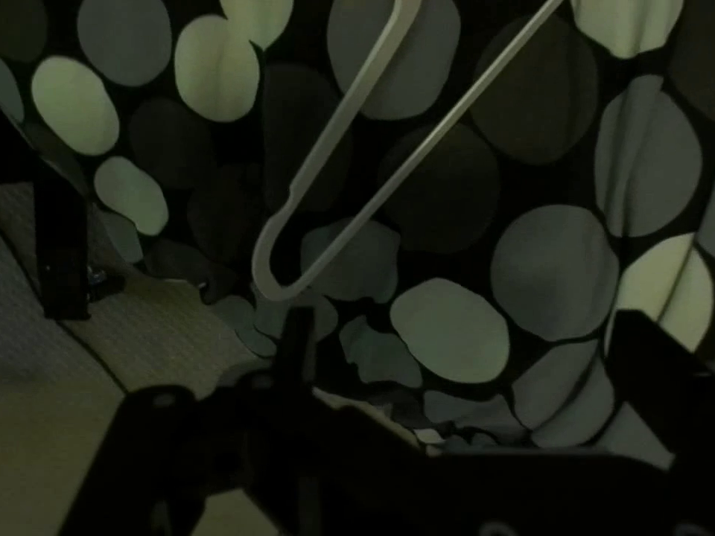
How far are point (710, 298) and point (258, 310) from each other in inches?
11.93

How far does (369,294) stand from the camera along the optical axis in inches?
15.17

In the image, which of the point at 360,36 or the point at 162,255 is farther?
the point at 162,255

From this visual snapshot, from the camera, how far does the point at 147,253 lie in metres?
0.395

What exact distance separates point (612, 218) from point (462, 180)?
0.089 metres

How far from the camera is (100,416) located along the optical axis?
1164 millimetres

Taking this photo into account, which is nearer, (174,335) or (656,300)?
(656,300)

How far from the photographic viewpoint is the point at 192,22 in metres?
0.305

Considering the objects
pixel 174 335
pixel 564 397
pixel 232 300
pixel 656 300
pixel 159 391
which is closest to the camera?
pixel 159 391

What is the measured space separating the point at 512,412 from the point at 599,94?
0.732ft

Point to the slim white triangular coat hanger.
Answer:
(423, 145)

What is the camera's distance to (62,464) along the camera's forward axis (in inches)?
46.74

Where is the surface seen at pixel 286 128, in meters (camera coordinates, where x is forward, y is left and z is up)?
(0.317, 0.041, 0.081)

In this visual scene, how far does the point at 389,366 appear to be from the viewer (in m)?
0.436

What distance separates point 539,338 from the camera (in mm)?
354

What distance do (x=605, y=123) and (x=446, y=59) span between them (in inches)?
3.84

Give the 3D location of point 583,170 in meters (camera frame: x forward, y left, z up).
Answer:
(0.318, -0.131, 0.057)

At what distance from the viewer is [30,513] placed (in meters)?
1.215
